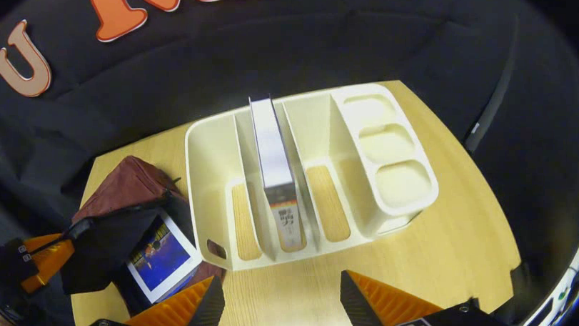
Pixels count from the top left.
pixel <252, 161> range from camera	0.42 m.
pixel <405, 76> vs pixel <286, 267> nearer camera	Pixel <286, 267>.
deeper of pixel <330, 201> and pixel <440, 56>	Pixel <440, 56>.
distance from camera to pixel <198, 259>	0.34 m.
